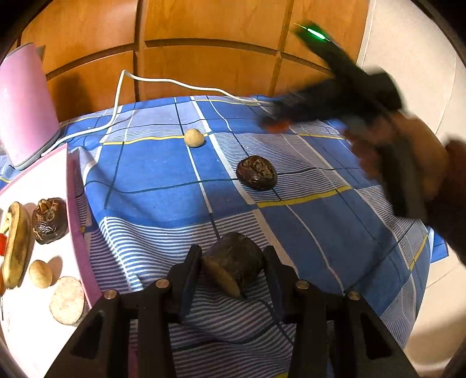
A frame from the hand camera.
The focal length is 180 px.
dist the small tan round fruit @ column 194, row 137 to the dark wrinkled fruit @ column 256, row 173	10.1 cm
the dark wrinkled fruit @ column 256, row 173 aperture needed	4.6 cm
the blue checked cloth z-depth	18.3 cm
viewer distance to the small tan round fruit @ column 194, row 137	22.0 cm
